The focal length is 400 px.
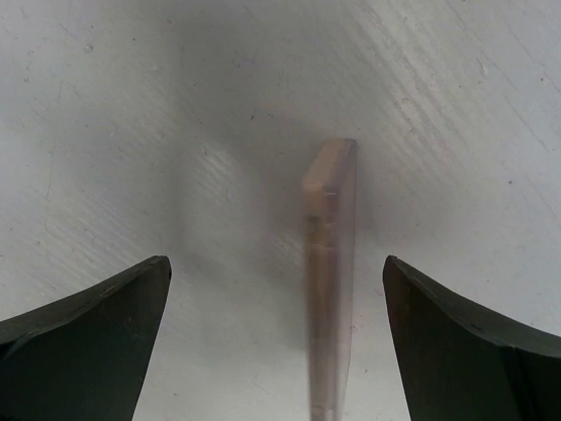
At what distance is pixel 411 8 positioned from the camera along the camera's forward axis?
4.79 inches

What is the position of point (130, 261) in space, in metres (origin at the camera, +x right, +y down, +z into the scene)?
(-0.062, 0.022, 0.166)

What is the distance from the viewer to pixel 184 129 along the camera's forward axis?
0.462ft

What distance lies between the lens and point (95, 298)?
0.099 metres

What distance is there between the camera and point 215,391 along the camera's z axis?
7.81 inches

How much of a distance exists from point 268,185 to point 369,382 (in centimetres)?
11.5

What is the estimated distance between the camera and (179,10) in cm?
12.5

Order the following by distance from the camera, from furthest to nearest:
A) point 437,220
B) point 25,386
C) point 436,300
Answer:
point 437,220
point 436,300
point 25,386

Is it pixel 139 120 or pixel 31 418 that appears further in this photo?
pixel 139 120

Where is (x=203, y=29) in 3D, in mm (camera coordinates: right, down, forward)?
(-24, -57, 127)

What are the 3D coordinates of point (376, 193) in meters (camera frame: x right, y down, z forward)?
(0.036, -0.006, 0.149)

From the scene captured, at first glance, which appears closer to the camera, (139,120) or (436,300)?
(436,300)

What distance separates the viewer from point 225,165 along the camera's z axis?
146mm

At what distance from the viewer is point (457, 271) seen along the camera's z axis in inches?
6.41

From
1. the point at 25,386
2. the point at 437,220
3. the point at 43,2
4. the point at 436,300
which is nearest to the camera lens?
the point at 25,386

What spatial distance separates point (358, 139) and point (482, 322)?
0.077m

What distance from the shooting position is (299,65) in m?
0.130

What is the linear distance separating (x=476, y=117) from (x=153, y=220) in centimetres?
12.5

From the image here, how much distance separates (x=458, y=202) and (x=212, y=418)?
0.165 meters

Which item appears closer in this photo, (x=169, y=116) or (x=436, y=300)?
(x=436, y=300)

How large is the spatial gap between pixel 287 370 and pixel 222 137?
0.383ft

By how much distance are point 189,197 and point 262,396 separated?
0.372ft

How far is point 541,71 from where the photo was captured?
0.419 feet
